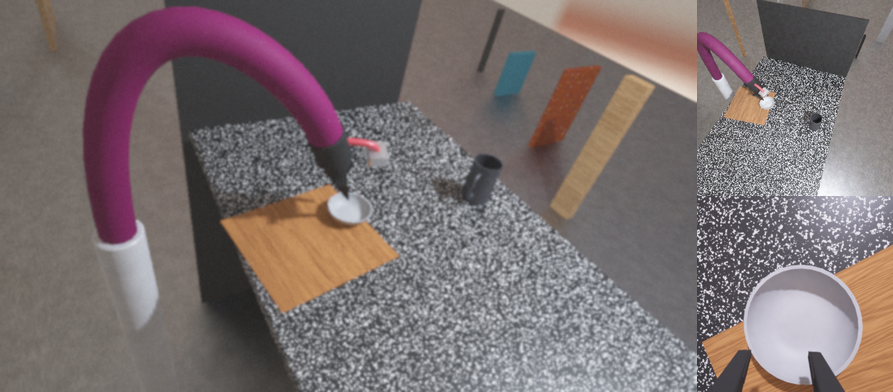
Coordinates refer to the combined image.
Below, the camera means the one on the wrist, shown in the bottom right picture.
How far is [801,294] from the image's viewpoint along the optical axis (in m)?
0.167

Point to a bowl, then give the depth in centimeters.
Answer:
(802, 322), 16.7 centimeters

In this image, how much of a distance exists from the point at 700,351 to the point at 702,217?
153 millimetres

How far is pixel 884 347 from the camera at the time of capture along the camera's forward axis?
16.1 cm

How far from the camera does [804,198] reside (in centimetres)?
17.2

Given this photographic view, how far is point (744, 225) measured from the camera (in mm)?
181

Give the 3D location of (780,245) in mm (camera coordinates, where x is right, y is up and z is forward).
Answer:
(-15, 51, 176)

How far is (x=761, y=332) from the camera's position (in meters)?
0.164

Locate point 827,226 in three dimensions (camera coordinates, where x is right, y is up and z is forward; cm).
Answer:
(3.3, 6.7, 16.9)

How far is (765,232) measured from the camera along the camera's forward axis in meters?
0.178

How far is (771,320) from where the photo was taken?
0.170m

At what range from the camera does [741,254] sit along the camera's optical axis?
0.597 ft
